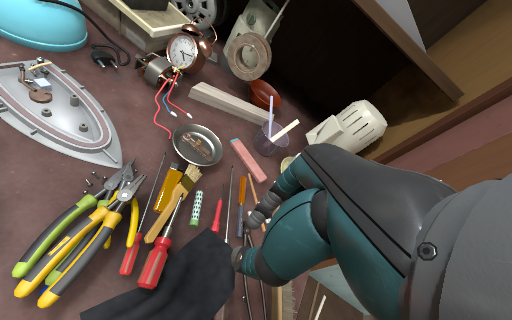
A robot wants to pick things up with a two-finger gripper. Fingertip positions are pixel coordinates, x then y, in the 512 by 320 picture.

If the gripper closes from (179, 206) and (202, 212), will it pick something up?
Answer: No

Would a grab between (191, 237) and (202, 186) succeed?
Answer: Yes

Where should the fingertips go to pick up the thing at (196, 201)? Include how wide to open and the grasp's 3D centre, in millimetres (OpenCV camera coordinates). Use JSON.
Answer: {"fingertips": [[189, 236], [199, 185]], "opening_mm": 83, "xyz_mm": [-92, 73, 315]}

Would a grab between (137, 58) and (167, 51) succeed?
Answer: No

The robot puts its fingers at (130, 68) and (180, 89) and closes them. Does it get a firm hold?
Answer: Yes

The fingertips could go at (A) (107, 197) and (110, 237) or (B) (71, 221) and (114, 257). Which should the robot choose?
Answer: B

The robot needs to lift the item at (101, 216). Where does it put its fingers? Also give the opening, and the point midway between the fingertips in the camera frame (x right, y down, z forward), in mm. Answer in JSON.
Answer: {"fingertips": [[76, 217], [123, 247]], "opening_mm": 58, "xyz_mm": [-172, 81, 232]}

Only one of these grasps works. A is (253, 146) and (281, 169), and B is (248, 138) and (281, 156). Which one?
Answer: B

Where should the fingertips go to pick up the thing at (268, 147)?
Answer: [[250, 129], [274, 160]]

